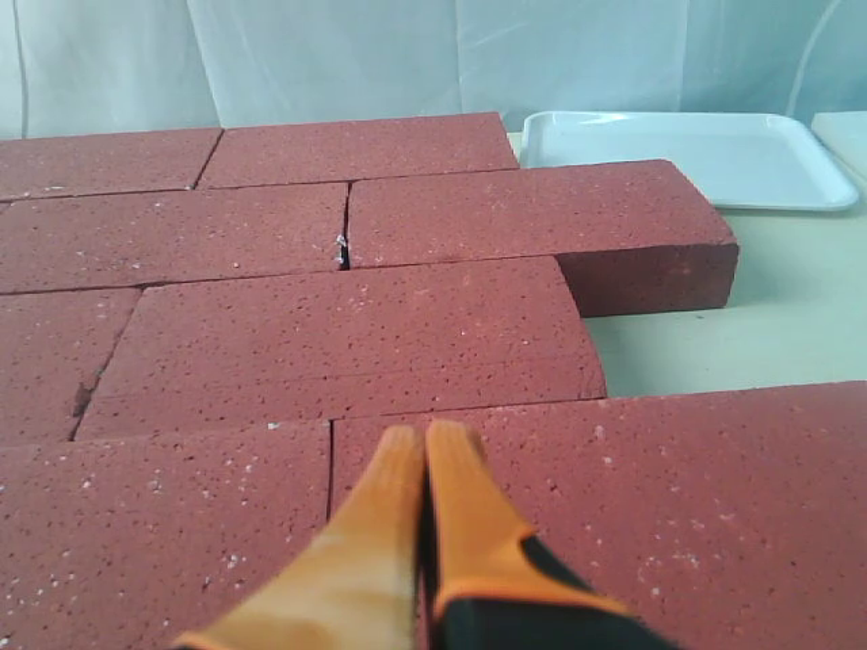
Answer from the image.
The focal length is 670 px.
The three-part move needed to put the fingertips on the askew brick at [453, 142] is 2.3 centimeters right, 0.1 centimeters up and 43.6 centimeters forward.
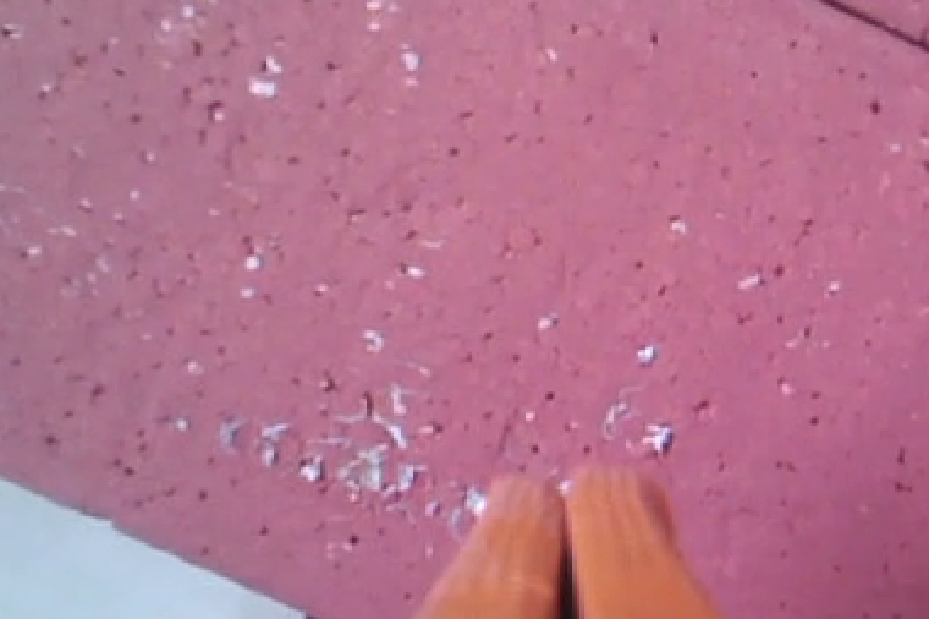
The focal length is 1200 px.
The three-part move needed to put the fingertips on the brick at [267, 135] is 4.6 centimeters left, 2.3 centimeters up and 7.8 centimeters forward.
